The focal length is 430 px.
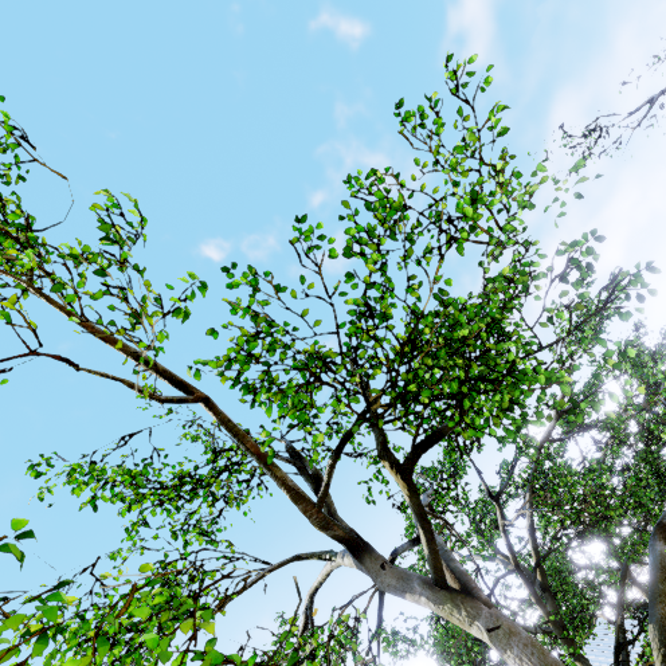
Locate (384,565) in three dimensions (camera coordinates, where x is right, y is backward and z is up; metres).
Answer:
(0.74, -5.94, -3.27)

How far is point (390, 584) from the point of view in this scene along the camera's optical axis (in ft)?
18.6

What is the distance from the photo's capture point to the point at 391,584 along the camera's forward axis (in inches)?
223

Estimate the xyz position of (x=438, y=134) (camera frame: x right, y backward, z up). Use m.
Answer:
(1.46, -5.83, 2.71)

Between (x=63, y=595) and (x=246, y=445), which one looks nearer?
(x=63, y=595)

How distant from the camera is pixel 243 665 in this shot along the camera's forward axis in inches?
92.1

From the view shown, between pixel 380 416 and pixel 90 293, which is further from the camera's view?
pixel 380 416

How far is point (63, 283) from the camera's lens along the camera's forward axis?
431cm

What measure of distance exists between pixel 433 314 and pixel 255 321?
2490 mm

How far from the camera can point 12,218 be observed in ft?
17.3

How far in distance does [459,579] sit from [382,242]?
439cm

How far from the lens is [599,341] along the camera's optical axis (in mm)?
4829

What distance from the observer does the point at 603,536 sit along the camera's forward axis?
13326mm

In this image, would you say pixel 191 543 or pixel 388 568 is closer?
pixel 388 568

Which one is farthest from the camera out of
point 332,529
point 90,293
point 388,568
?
point 332,529

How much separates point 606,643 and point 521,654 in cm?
2907

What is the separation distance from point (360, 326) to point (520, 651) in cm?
401

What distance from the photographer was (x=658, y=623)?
4.54 metres

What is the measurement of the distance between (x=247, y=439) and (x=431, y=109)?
18.0 feet

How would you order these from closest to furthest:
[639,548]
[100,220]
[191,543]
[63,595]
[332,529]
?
1. [63,595]
2. [100,220]
3. [332,529]
4. [191,543]
5. [639,548]

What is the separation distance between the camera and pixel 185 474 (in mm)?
7526

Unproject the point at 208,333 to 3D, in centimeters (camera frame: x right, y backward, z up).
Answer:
(-163, -588, -1)

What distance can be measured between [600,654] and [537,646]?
28321 mm
